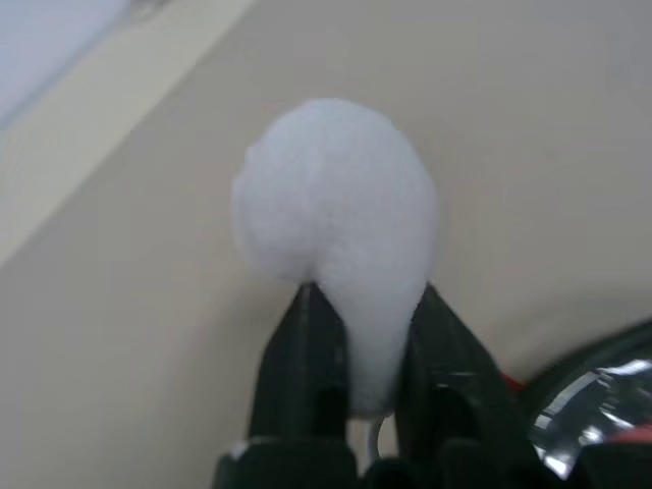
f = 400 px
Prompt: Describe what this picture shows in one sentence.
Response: A dark two-fingered gripper holds a soft, curled white object, with part of a dark-rimmed, shiny item visible at the lower right.

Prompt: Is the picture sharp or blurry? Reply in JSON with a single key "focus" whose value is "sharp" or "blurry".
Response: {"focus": "blurry"}

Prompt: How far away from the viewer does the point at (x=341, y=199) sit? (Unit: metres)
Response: about 0.073 metres

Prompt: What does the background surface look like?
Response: It is a plain, pale greyish-beige surface with a lighter strip along its edge.

